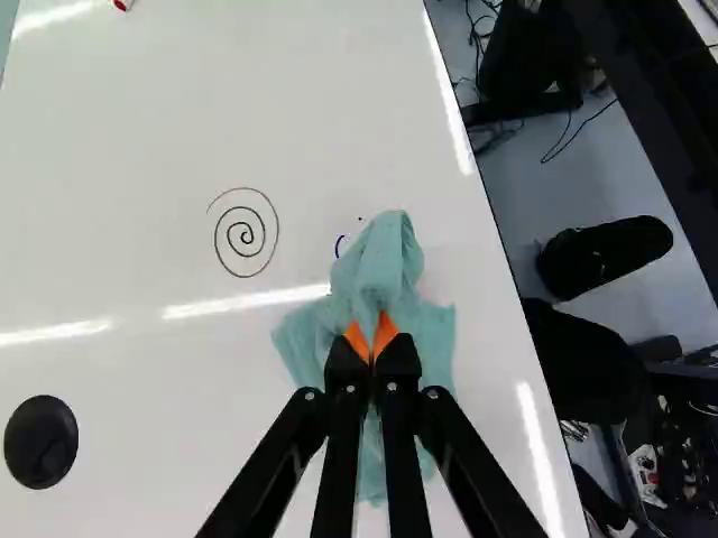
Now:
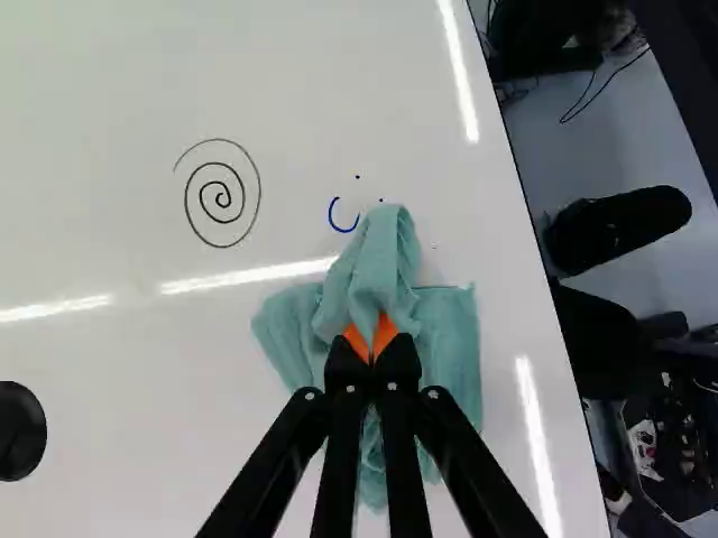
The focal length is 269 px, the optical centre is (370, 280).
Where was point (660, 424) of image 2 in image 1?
[659, 448]
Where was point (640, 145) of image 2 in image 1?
[621, 178]
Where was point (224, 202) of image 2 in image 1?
[248, 239]
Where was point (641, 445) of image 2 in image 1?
[642, 471]
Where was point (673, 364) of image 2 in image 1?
[670, 388]
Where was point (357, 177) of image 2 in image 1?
[359, 219]
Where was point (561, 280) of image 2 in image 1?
[554, 305]
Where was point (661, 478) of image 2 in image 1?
[665, 504]
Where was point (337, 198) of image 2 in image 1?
[342, 236]
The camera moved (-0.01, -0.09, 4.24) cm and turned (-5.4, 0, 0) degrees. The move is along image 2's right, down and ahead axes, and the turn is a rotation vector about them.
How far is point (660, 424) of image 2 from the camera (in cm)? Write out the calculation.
Same point in image 1: (659, 448)
Lens distortion: too large to triangulate
Depth: about 81.6 cm
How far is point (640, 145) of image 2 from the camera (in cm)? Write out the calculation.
Same point in image 1: (621, 178)
Lens distortion: too large to triangulate
Depth: about 106.4 cm
